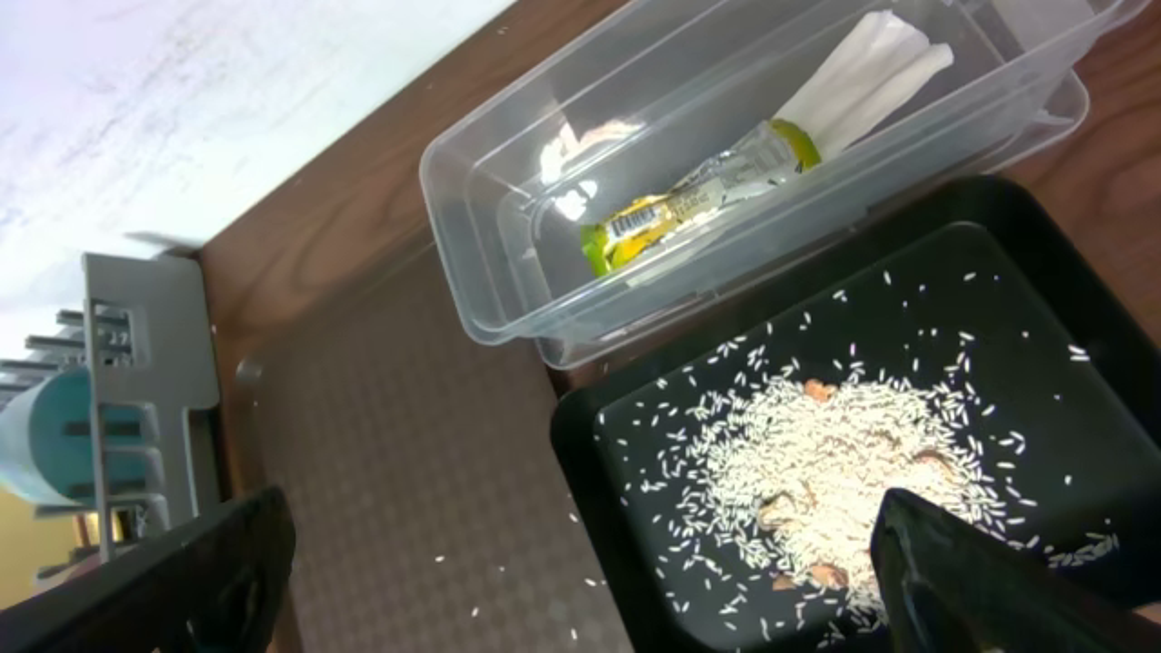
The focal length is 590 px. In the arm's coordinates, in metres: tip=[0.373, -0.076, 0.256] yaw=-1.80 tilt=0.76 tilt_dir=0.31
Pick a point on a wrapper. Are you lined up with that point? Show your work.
Wrapper: at (699, 191)
Spot straight below the gripper: (783, 473)
Gap right in the picture ~ -0.028 m
Gap up in the picture ~ 0.150 m
Picture right, in the arm's axes = (cos(yaw), sin(yaw)) = (cos(-1.80), sin(-1.80)) = (-0.227, -0.974)
Picture up, in the arm's axes = (-sin(yaw), cos(yaw)) = (0.974, -0.227)
Move = gap right * picture right + gap up * picture up = -0.028 * (-0.227, -0.974) + 0.150 * (0.974, -0.227) = (0.152, -0.007) m
New position = tip + move = (0.373, -0.076) + (0.152, -0.007) = (0.525, -0.083) m
Distance to move = sqrt(0.152**2 + (-0.007)**2) = 0.152 m
Lined up (within 0.02 m)? 0.152 >= 0.02, so no
